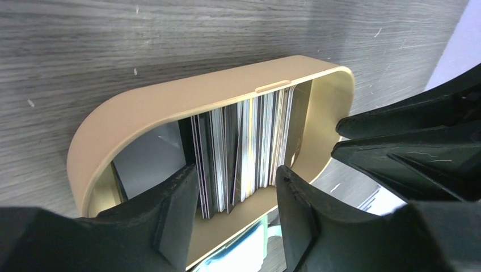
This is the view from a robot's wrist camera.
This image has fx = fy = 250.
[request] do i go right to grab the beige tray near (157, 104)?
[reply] No
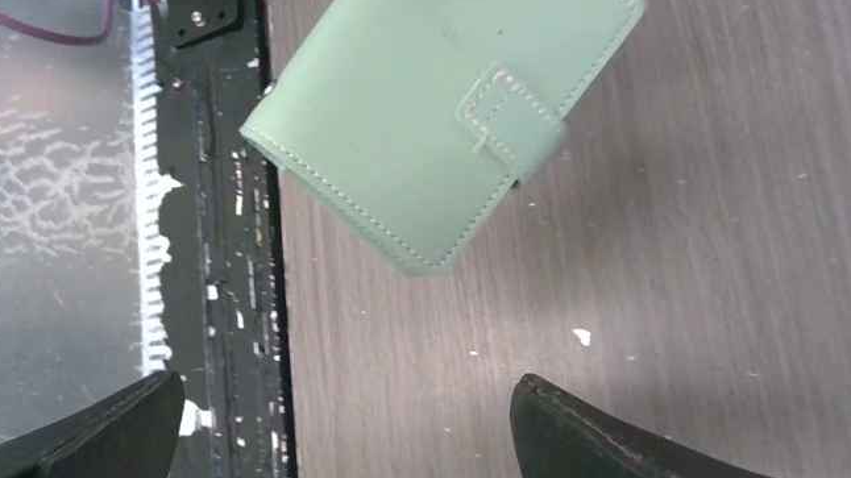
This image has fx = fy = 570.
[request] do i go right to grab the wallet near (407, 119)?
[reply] Yes
